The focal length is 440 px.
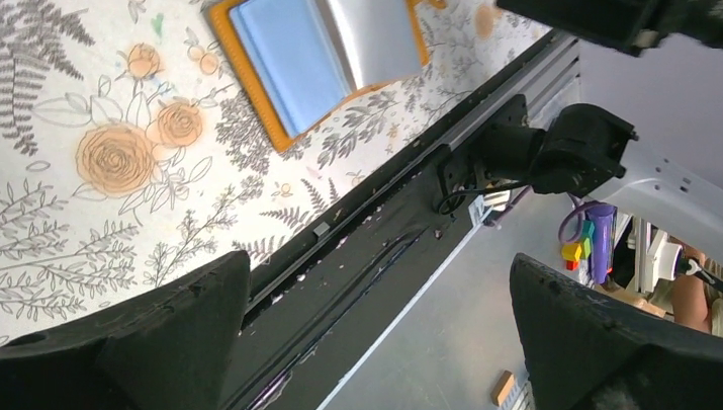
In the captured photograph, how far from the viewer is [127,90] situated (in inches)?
9.75

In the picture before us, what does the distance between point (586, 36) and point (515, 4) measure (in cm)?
4.5

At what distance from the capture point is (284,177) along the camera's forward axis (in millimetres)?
331

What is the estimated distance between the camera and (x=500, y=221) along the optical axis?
581 millimetres

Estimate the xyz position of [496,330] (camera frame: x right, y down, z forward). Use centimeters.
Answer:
(20.1, 18.6, 63.4)

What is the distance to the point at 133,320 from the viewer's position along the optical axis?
87mm

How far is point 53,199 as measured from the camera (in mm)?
232

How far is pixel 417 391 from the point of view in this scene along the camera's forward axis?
1.656 feet

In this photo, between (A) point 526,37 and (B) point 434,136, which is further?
(A) point 526,37

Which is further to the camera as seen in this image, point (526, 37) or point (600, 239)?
point (600, 239)

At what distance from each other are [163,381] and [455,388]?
0.547m

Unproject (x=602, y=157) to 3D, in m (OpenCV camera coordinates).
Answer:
(0.229, -0.045, 0.401)

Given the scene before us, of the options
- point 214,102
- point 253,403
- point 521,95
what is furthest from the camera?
point 521,95

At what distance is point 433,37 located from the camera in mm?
428

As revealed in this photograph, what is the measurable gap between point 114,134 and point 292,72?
12.2 cm

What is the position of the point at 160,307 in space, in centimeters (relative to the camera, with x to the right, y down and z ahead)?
(-4.3, 2.2, 9.4)

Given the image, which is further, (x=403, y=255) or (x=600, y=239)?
(x=600, y=239)

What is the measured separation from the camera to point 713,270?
1.289m

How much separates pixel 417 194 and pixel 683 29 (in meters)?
0.260

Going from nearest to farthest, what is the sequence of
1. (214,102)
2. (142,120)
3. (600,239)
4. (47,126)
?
(47,126), (142,120), (214,102), (600,239)

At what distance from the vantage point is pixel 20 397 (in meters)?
0.058

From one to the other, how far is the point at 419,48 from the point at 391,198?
148 mm

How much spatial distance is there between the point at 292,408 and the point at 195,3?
31.4cm
